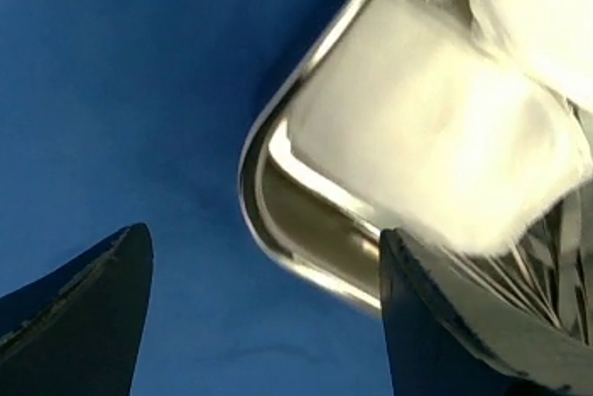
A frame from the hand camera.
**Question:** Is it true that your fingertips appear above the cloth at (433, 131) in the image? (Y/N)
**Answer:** N.

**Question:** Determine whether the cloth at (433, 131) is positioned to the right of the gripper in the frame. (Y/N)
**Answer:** Y.

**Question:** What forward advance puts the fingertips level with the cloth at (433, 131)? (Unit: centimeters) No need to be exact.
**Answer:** ~4 centimeters.

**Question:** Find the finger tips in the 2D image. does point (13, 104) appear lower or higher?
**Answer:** Higher.

